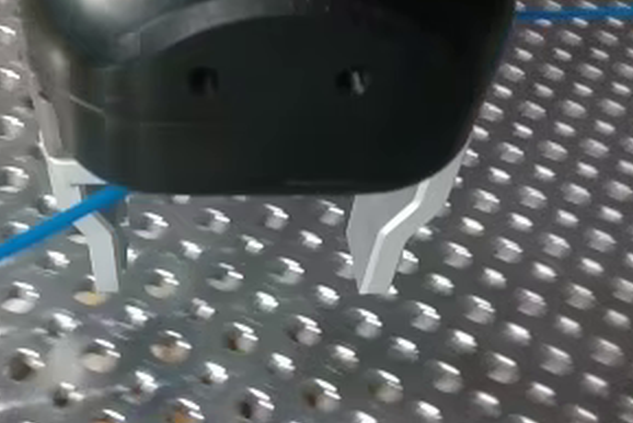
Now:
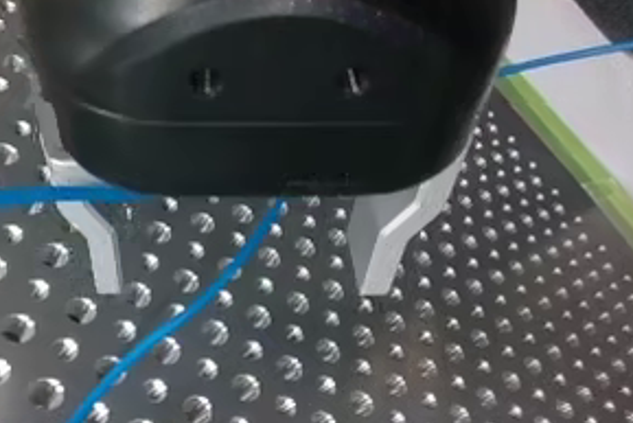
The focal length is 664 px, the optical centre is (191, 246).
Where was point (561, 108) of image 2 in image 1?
out of view
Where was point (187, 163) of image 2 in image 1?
on the gripper
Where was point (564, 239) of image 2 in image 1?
out of view
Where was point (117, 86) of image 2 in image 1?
on the gripper
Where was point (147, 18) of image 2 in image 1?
moved
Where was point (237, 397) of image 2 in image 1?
out of view
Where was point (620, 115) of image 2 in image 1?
out of view
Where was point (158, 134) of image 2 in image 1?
on the gripper
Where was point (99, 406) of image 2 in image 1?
out of view
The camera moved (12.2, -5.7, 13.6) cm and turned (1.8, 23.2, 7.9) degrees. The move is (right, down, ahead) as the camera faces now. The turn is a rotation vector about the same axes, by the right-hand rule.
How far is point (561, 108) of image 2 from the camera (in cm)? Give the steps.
Match in image 1: out of view, so can't triangulate
Depth by eye ≈ 46.3 cm
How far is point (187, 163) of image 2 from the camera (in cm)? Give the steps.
Match in image 1: it moves with the camera, so can't triangulate
Depth by eye ≈ 8.9 cm
